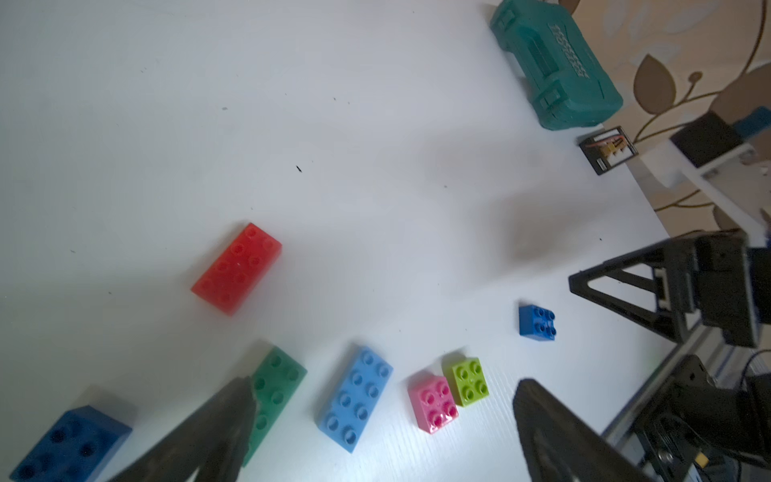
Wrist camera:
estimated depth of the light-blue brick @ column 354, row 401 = 20.7cm.
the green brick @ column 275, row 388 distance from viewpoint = 18.9cm.
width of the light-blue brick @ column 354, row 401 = 3.2cm.
